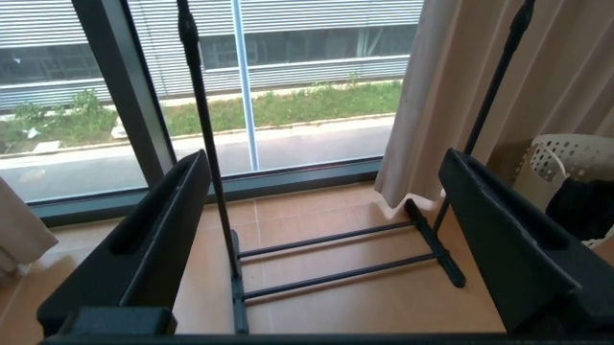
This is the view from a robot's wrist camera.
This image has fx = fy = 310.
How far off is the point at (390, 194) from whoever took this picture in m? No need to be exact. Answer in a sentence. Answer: The point at (390, 194) appears at a camera distance of 1.32 m.
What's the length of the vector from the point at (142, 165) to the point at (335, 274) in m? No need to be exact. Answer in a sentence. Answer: Going straight from the point at (142, 165) to the point at (335, 274) covers 0.84 m.
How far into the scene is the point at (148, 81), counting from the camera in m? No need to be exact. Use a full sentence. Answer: The distance between the camera and the point at (148, 81) comes out to 1.07 m.
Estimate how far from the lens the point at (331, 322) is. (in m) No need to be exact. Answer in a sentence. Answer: Along the camera's viewing axis, the point at (331, 322) is 1.13 m out.
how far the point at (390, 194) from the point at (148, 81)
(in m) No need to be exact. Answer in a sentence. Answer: A straight line from the point at (390, 194) to the point at (148, 81) would be 1.02 m long.
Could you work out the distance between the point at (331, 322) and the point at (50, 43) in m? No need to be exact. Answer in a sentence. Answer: The point at (331, 322) and the point at (50, 43) sit about 1.30 m from each other.
